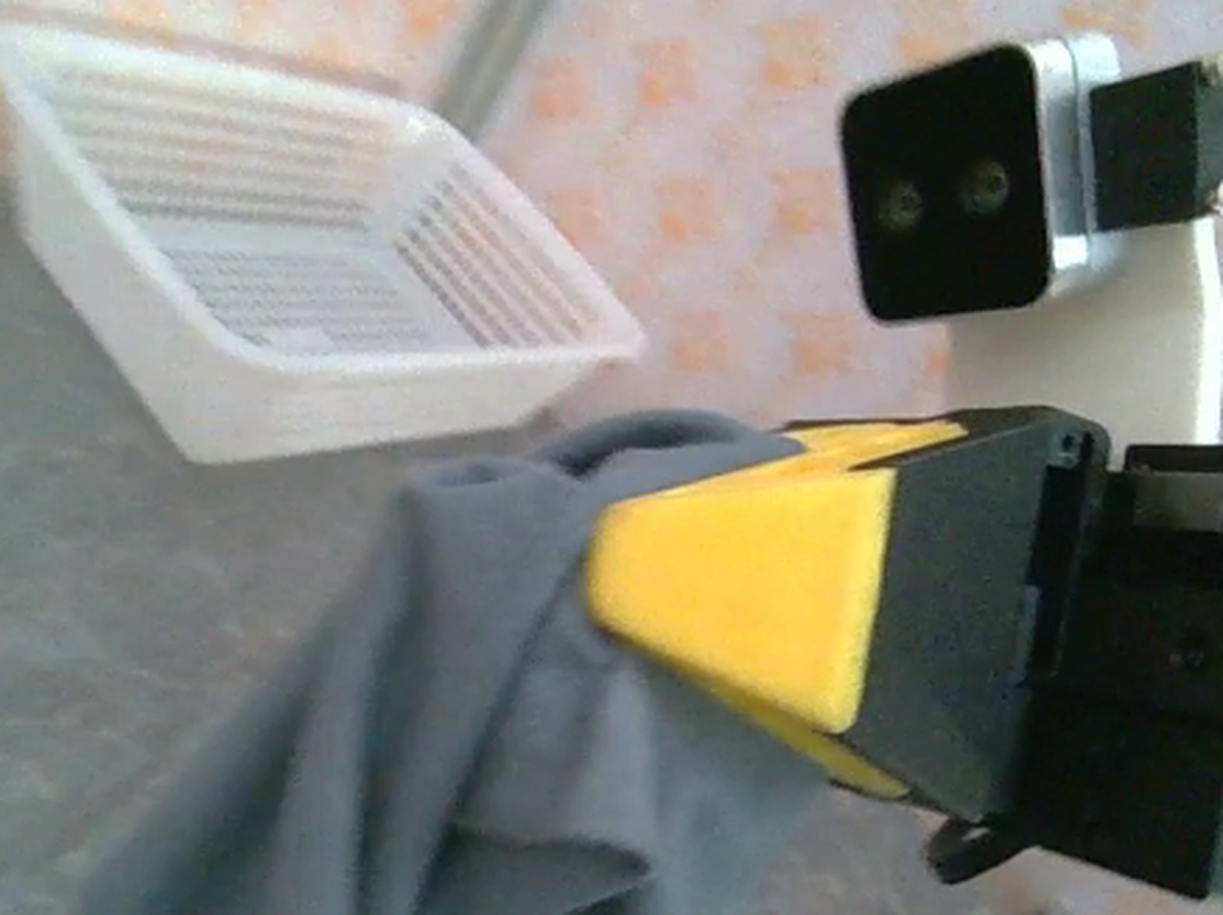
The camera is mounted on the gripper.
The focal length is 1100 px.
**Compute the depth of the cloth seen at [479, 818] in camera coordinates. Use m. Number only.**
0.145

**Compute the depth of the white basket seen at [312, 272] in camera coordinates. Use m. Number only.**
0.753

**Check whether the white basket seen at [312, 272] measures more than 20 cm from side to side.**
Yes

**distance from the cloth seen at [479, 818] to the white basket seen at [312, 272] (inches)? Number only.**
26.9

